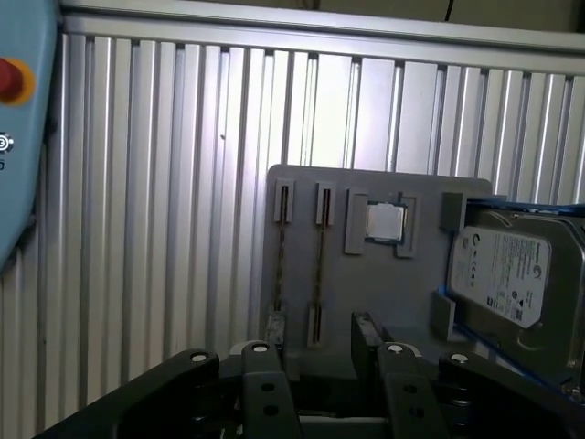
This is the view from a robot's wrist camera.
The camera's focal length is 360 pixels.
**Question:** Between the small square processor chip at (384, 223) and the grey fixture at (411, 292), how far is it, in cm? Digits only.
**Answer:** 7.2

**Question:** I'm curious how wide the small square processor chip is. Answer in cm. Digits only.
**Answer:** 3.4

